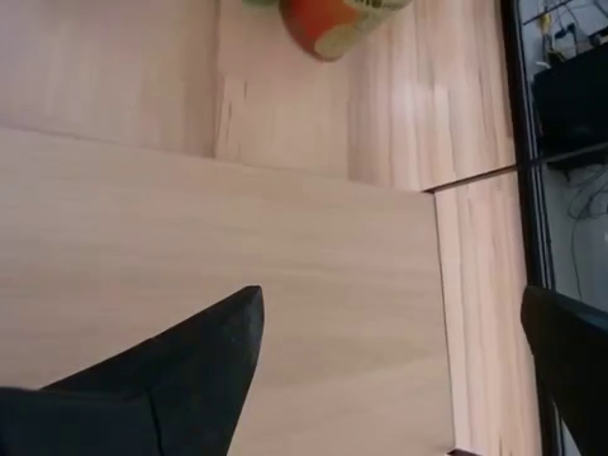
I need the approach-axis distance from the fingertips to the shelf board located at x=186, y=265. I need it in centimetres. 9
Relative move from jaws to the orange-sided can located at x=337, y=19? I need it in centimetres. left by 3; up by 10; forward by 24
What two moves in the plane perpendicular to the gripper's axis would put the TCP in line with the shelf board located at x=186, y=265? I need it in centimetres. left by 10; down by 3
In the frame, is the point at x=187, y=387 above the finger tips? no
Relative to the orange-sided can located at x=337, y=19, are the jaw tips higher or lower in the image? lower
